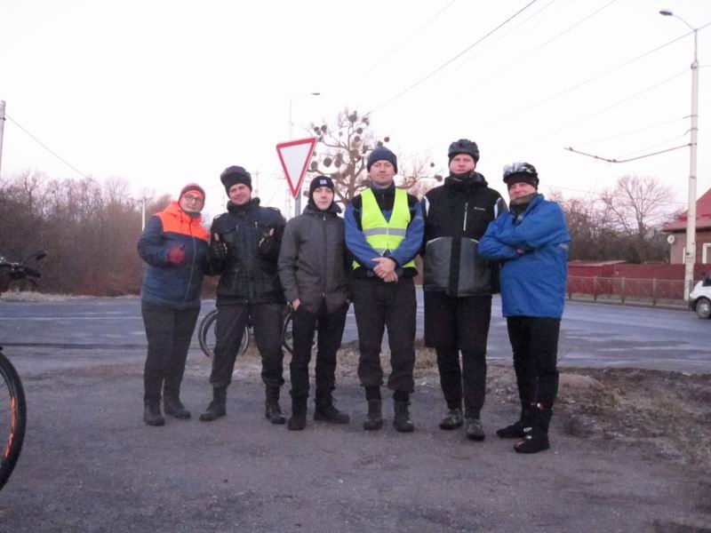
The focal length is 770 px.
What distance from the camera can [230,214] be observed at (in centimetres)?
614

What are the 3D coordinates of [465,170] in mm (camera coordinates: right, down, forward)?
(796, -700, 5559)

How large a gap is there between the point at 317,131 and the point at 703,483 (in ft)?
121

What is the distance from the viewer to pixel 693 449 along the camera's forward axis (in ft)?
16.4

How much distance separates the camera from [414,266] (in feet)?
18.9

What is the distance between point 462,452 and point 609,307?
2919 centimetres

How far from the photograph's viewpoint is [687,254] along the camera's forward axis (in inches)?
1296

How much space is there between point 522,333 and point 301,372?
5.51ft

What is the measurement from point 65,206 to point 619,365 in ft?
151

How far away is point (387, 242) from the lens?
5.59 metres

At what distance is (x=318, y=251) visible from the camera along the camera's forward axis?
575 centimetres

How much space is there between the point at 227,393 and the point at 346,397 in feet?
3.50

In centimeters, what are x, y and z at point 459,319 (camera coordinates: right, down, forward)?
(76, 38, 555)

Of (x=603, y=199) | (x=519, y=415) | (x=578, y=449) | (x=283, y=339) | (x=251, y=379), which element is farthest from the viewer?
(x=603, y=199)

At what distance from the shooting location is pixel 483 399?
5.50 m

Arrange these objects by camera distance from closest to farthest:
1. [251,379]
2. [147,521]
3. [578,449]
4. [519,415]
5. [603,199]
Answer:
[147,521] < [578,449] < [519,415] < [251,379] < [603,199]

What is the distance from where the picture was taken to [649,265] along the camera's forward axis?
44.0 metres

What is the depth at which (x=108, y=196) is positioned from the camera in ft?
209

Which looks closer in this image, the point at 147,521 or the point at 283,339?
the point at 147,521

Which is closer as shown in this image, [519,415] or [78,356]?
[519,415]

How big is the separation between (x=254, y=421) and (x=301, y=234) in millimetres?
1474

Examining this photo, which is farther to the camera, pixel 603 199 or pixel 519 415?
pixel 603 199

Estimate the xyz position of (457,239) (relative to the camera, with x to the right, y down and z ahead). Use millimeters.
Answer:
(730, -194, 5496)
